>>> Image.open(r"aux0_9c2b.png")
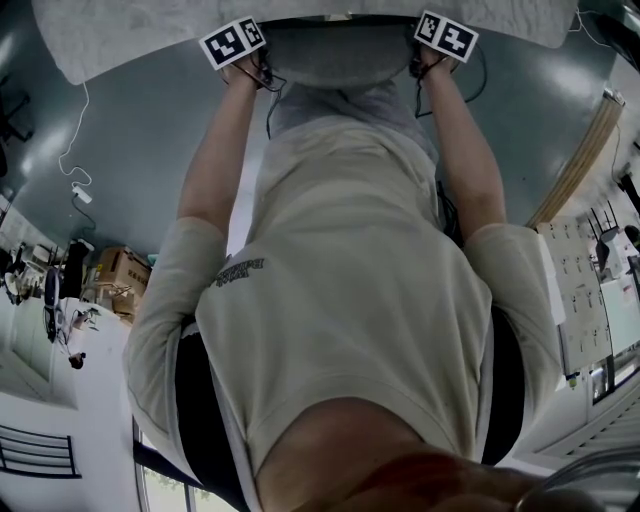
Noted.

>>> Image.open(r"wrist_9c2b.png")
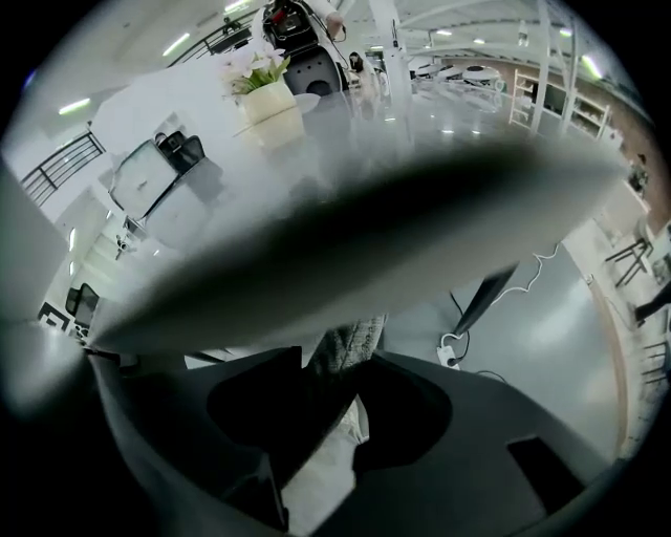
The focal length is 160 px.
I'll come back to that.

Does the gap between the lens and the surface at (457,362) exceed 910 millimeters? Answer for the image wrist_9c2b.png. no
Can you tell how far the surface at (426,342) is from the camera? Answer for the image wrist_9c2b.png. 576 millimeters
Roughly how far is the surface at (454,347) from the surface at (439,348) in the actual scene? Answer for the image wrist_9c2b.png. 67 millimeters
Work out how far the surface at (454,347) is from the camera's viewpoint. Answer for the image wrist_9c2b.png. 518 millimeters
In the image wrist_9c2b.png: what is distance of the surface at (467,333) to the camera 530 millimeters
